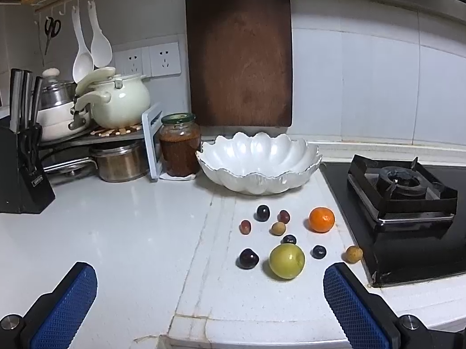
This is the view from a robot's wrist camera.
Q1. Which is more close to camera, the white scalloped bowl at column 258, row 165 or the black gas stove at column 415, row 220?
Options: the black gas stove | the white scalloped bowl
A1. the black gas stove

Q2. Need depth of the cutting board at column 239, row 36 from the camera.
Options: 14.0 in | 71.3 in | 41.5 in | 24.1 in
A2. 24.1 in

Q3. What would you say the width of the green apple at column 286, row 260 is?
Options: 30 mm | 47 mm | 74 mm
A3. 47 mm

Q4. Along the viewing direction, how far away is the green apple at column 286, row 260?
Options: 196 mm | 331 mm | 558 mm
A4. 331 mm

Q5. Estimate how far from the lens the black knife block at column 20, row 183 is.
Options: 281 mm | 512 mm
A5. 512 mm

